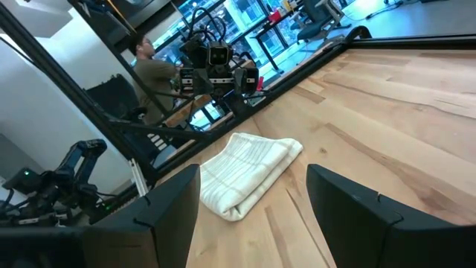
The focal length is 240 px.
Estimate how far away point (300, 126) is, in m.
0.508
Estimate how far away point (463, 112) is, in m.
0.291
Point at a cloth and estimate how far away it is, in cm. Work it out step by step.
Location: (240, 173)
Endpoints: (208, 207), (268, 138)
Apparent size = √((268 − 208)² + (207 − 138)²) = 91 px
Actual size ≈ 16.6 cm
Depth = focal length × actual size / apparent size = 240 × 16.6 / 91 = 43.8 cm
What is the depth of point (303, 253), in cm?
27.0
